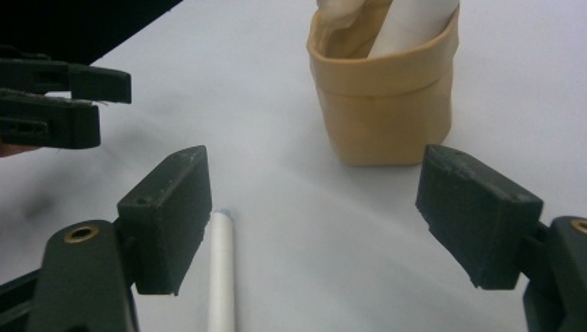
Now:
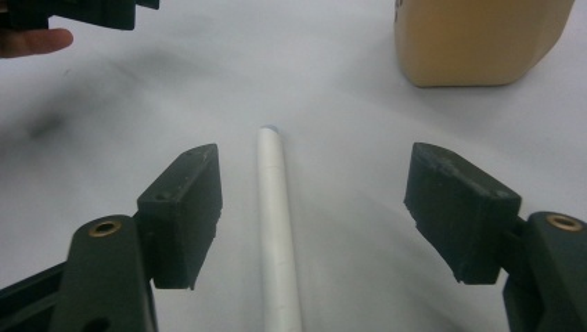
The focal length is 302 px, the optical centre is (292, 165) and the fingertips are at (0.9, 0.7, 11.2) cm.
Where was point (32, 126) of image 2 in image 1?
[27, 207]
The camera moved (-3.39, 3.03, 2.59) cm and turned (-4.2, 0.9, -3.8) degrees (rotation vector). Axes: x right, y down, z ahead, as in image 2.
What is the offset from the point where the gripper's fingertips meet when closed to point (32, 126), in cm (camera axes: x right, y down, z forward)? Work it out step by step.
In image 1: (27, 207)
Lens distortion: small
Without the rotation = (27, 207) rotated by (4.2, -0.9, 3.8) degrees = (18, 167)
Disparity in y = 167 - 126 = 41 px
Pixels from centre = 167 - 165 = 2 px
Depth = (focal length * move down - pixels from centre * move ahead) / disparity = (302 * 3.03 - 2 * 2.59) / 41 = (915.06 - 5.18) / 41 = 909.88 / 41 = 22.2 cm
Right of the camera ~ -19.4 cm
Down from the camera ~ -2.9 cm
From the fingertips = (right, down, depth) - fingertips = (-19.4, -2.9, 22.2) - (0.9, 0.7, 11.2) = (-20.3, -3.6, 11.0) cm
Would the fingertips close on that exact spot? no
